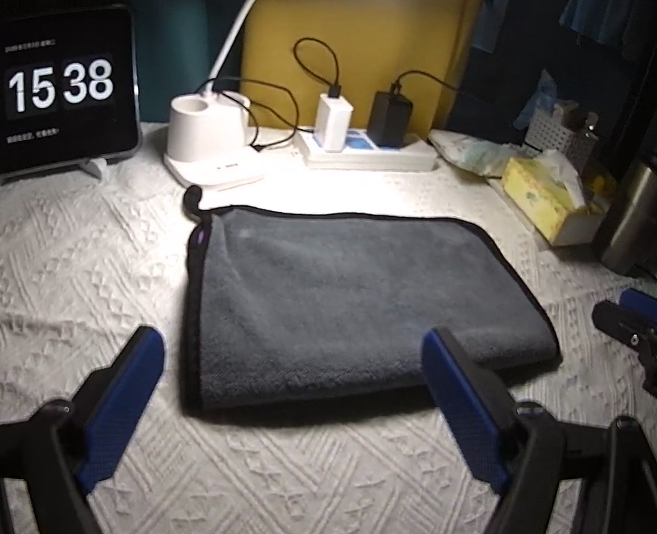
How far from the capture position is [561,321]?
1.093 feet

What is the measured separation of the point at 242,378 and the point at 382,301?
0.131 meters

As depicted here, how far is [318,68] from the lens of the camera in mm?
431

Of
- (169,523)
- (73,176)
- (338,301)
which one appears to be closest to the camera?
(169,523)

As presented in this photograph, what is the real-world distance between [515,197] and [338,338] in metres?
0.332

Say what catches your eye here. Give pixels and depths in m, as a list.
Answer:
- lit desk lamp (212,130): 0.367 m
- power strip (367,149): 0.463 m
- grey towel (348,297): 0.289 m
- tablet clock (36,93): 0.279 m
- white textured tablecloth (14,279): 0.222 m

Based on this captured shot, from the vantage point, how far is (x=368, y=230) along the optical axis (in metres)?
0.364

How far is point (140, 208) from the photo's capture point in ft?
1.043

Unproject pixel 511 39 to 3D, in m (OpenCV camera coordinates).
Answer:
(1.136, -1.303, 1.773)

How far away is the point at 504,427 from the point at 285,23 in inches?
17.86

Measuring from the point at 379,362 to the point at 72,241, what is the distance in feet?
0.862

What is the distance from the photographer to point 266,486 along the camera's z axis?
0.184m

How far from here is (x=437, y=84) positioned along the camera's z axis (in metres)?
0.470

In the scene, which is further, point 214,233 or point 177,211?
point 177,211

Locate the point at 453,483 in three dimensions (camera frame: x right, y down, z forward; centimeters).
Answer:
(8.2, 13.8, 20.4)

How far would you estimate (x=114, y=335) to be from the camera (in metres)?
0.223

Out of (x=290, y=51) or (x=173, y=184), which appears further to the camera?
(x=290, y=51)

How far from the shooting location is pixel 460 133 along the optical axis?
578 millimetres
